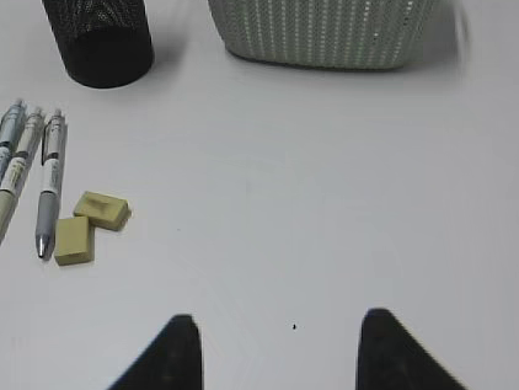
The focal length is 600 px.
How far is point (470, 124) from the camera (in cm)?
46.0
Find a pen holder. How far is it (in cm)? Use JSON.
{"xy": [95, 19], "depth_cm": 44.9}
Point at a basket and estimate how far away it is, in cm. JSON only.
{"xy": [324, 14], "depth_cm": 45.2}
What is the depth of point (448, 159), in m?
0.438
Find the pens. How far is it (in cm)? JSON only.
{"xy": [15, 183], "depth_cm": 42.2}
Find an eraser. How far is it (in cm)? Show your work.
Position in the image: (74, 240)
Opposite edges: (55, 241), (92, 241)
Span in the image = 92 - 55 = 37 px
Physical span ≈ 2.2 cm
Depth = focal length · physical span / span in the image = 600 · 2.2 / 37 = 35.7 cm
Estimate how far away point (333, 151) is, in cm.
44.4
